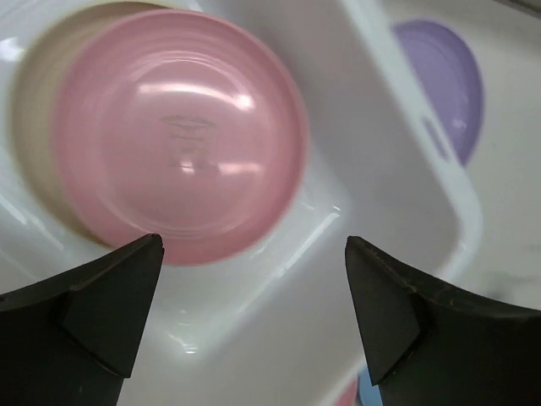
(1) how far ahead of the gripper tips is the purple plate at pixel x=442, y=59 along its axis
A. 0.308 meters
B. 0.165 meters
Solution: A. 0.308 meters
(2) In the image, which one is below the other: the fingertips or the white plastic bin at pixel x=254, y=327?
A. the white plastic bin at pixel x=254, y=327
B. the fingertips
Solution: A. the white plastic bin at pixel x=254, y=327
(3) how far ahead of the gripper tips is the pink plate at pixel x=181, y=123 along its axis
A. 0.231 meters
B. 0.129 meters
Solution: B. 0.129 meters
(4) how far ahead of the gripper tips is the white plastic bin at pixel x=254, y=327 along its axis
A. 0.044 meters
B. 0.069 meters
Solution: A. 0.044 meters
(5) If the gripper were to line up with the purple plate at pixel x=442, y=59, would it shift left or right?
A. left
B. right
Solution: B. right
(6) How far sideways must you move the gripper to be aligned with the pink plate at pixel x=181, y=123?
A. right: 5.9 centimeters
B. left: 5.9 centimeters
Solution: B. left: 5.9 centimeters
